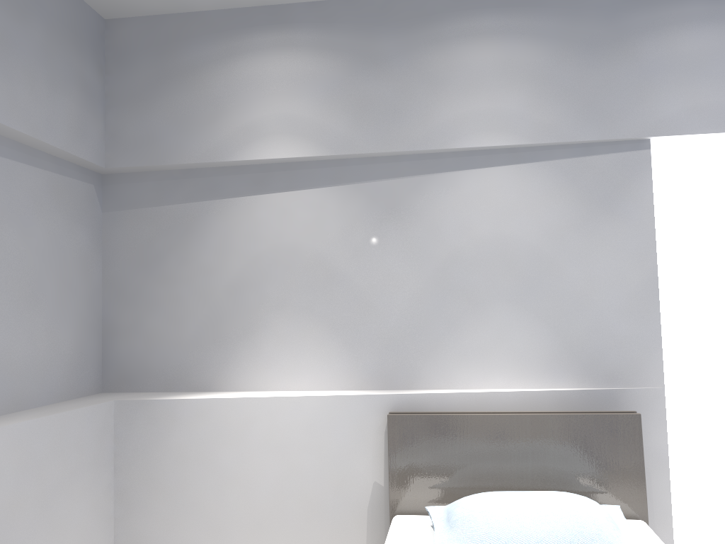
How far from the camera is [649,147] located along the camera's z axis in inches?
110

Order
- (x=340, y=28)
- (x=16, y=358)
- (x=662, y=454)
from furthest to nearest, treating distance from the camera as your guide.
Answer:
(x=340, y=28) → (x=662, y=454) → (x=16, y=358)

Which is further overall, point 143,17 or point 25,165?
point 143,17

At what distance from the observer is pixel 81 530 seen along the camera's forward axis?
8.40ft

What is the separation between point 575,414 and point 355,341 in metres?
1.01

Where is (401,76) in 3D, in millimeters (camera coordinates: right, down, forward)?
(183, -908, 2923)

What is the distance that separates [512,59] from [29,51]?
2.06 meters

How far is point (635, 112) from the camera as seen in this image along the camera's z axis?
9.15ft

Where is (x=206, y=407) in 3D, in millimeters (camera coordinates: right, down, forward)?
(-695, 603, 2793)

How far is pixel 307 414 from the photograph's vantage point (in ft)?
9.10

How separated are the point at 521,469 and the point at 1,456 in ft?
6.39

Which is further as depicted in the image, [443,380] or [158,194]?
[158,194]

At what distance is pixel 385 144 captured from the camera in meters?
2.91

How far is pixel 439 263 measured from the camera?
9.55 ft

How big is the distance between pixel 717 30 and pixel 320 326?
2.22 meters

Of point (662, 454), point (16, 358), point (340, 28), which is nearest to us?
point (16, 358)

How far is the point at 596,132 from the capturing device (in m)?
2.80

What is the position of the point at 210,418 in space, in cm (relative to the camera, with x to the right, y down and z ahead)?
(-67, 65, 279)

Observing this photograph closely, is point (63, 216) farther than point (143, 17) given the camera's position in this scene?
No

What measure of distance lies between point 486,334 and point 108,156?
2.01 meters

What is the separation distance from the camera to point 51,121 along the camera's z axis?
2650mm

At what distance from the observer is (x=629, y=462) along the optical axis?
2.52 meters

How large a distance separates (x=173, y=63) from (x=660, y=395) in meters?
2.73
